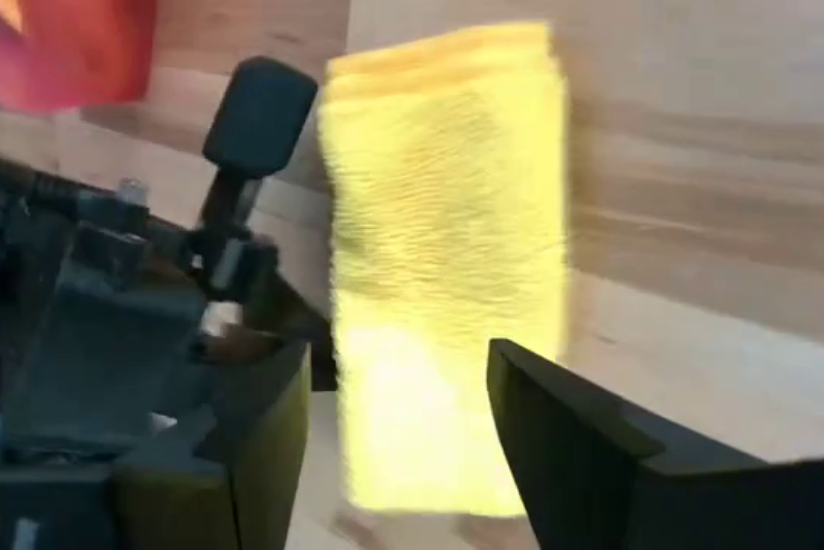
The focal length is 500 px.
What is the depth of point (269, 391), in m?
0.078
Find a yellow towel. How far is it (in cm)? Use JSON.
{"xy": [444, 106], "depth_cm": 14.6}
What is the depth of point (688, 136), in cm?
13.9
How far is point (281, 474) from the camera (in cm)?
8.1
